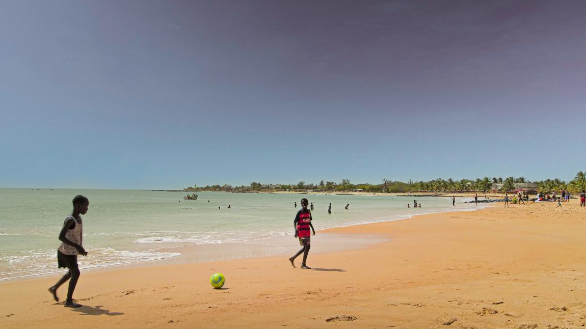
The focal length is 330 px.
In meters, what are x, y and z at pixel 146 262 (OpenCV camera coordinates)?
(-4.90, 3.29, 10.96)

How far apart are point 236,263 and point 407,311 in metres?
6.39

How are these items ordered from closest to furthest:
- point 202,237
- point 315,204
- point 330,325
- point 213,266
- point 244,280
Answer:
1. point 330,325
2. point 244,280
3. point 213,266
4. point 202,237
5. point 315,204

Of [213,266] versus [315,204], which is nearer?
[213,266]

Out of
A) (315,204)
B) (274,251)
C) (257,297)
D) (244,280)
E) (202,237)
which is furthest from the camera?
(315,204)

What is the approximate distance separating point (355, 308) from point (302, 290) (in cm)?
158

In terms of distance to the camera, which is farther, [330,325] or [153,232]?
[153,232]

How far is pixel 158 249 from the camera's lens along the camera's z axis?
13.8 m

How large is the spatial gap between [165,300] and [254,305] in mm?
1748

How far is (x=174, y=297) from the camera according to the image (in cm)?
623

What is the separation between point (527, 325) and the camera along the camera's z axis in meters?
4.42

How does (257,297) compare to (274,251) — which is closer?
(257,297)

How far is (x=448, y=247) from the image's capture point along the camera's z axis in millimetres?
12753

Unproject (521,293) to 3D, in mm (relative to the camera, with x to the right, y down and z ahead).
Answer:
(4151, 2356, 5950)

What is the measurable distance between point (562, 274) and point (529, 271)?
2.16 feet

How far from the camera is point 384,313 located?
502 centimetres

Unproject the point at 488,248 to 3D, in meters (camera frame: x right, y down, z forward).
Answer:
(7.26, 3.12, 12.11)

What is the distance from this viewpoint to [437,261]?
382 inches

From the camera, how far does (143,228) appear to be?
2198cm

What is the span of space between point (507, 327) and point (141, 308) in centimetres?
559

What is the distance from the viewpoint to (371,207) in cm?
5733

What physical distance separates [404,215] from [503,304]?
3338 cm

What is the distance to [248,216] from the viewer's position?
34974mm
